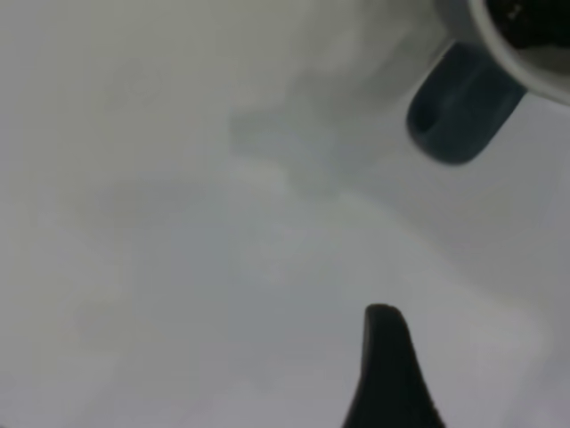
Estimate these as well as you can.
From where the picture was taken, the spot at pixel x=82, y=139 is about 27 cm away.
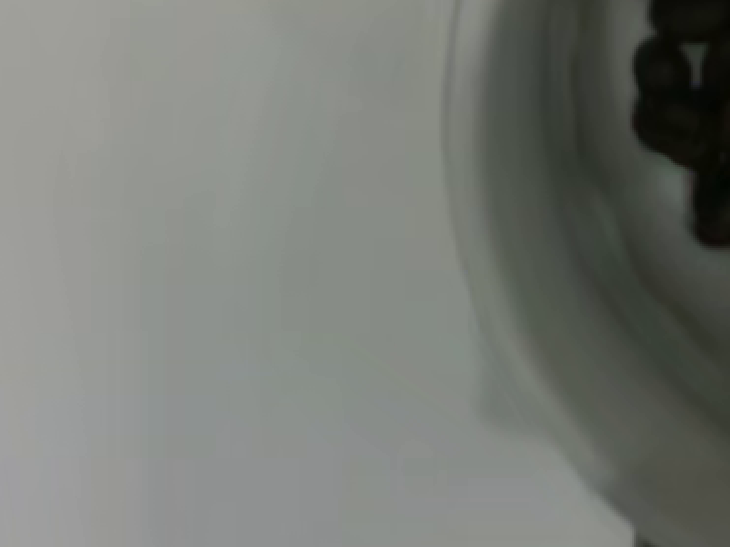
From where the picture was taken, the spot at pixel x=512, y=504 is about 21 cm away.
